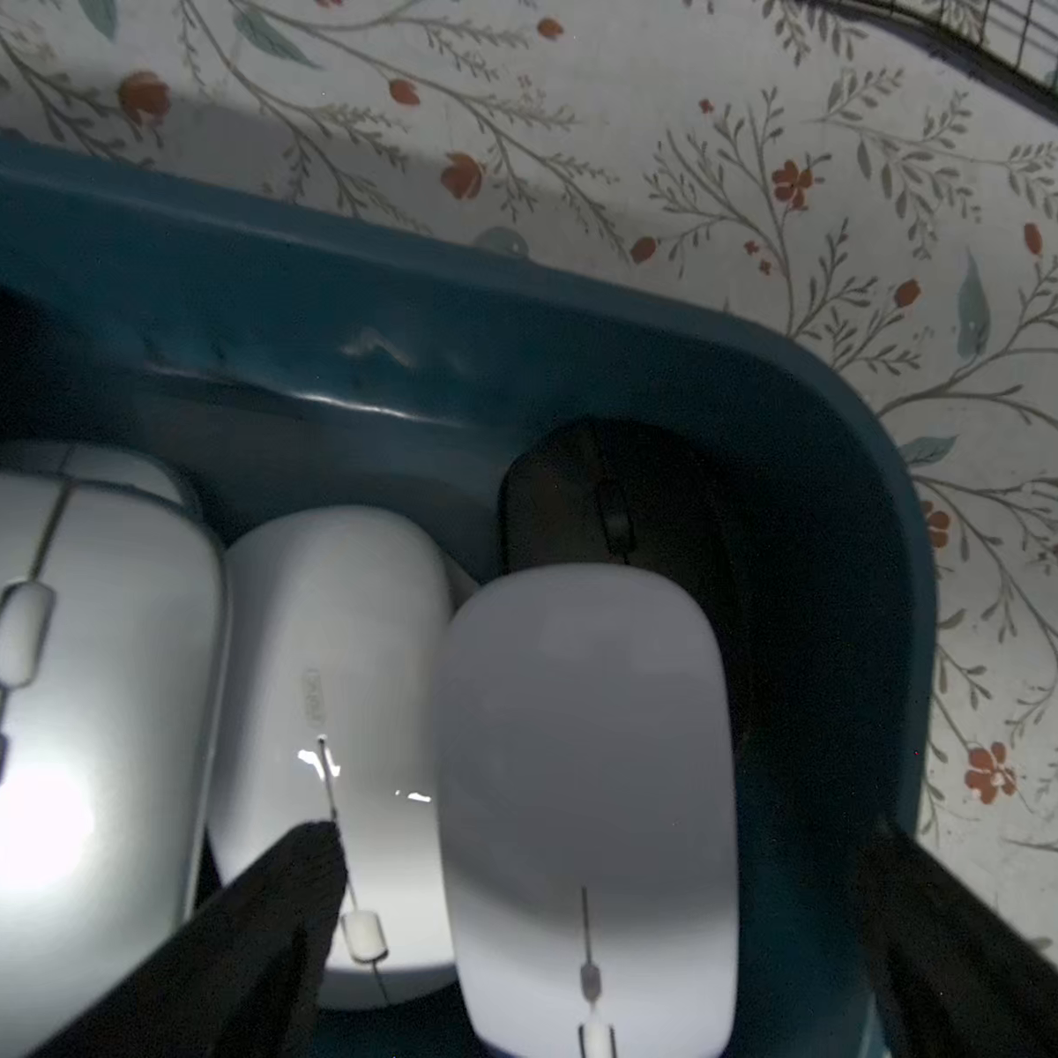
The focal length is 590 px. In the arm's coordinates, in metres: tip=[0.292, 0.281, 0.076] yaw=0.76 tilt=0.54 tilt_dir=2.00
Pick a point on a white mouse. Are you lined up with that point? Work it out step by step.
White mouse: pixel (591, 733)
Where the gripper would land: (594, 813)
Error right in the picture ≈ -0.001 m
Error up in the picture ≈ 0.013 m
Picture right, in the arm's axes = (cos(yaw), sin(yaw)) = (cos(0.76), sin(0.76)) = (0.725, 0.689)
Picture up, in the arm's axes = (-sin(yaw), cos(yaw)) = (-0.689, 0.725)
Move = error right × picture right + error up × picture up = -0.001 × (0.725, 0.689) + 0.013 × (-0.689, 0.725) = (-0.010, 0.009) m
Goal = tip + move = (0.292, 0.281) + (-0.010, 0.009) = (0.282, 0.290) m
Length of the move = √((-0.010)² + 0.009²) = 0.013 m
Lined up (within 0.02 m)? 0.013 < 0.02, so yes
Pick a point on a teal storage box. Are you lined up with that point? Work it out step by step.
Teal storage box: pixel (352, 302)
Where the gripper would land: (594, 813)
Error right in the picture ≈ -0.046 m
Error up in the picture ≈ 0.089 m
Picture right, in the arm's axes = (cos(yaw), sin(yaw)) = (cos(0.76), sin(0.76)) = (0.725, 0.689)
Picture up, in the arm's axes = (-sin(yaw), cos(yaw)) = (-0.689, 0.725)
Move = error right × picture right + error up × picture up = -0.046 × (0.725, 0.689) + 0.089 × (-0.689, 0.725) = (-0.095, 0.033) m
Goal = tip + move = (0.292, 0.281) + (-0.095, 0.033) = (0.197, 0.314) m
Length of the move = √((-0.095)² + 0.033²) = 0.101 m
Lined up (within 0.02 m)? 0.101 ≥ 0.02, so no
